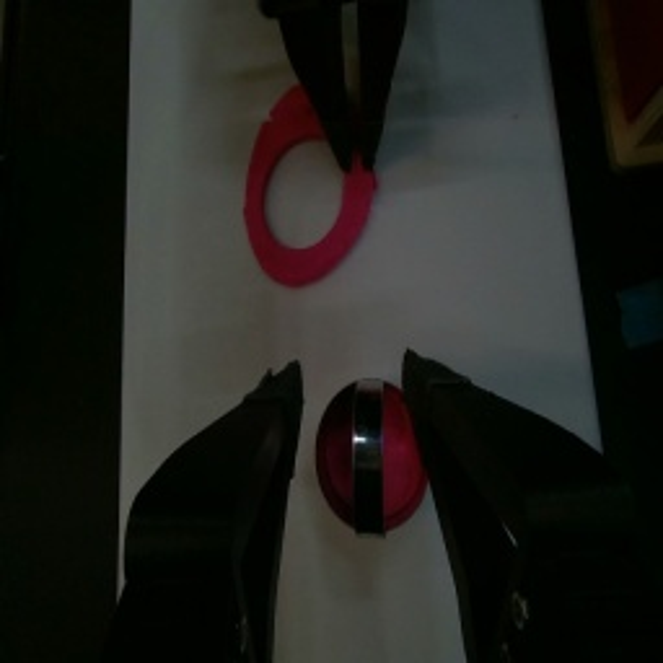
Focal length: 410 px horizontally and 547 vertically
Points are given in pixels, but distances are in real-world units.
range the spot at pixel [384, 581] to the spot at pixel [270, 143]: 0.200 metres.
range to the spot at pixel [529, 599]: 0.070 metres.
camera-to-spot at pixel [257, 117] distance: 0.256 metres.
